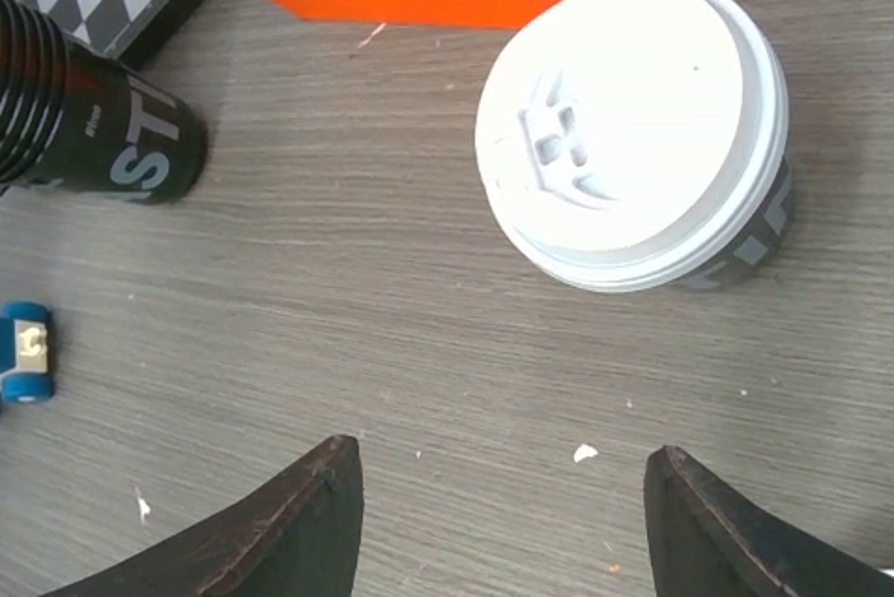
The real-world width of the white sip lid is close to three inches.
